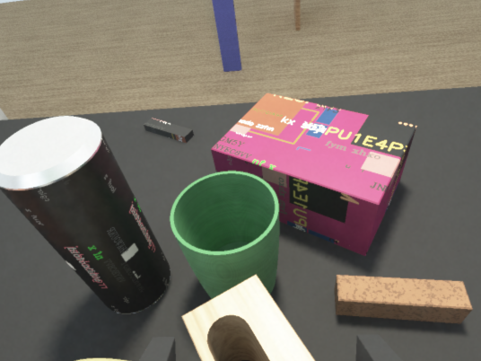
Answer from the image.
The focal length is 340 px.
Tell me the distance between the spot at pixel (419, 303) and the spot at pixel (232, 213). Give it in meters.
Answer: 0.129
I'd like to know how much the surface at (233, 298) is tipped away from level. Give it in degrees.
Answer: 0
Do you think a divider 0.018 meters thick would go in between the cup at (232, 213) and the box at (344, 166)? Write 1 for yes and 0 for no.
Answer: 1
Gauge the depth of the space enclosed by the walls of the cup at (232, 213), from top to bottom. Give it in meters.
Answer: 0.069
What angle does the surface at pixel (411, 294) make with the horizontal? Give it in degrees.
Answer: 0
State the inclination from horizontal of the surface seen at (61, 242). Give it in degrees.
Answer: 90
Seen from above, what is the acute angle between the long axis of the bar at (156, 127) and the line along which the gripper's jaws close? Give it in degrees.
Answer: 32
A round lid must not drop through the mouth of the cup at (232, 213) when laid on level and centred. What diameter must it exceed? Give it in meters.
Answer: 0.059
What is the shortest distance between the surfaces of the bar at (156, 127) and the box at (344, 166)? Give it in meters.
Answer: 0.084
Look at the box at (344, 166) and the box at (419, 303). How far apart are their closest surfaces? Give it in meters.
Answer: 0.028
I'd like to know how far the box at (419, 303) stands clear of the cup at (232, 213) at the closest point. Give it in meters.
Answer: 0.038
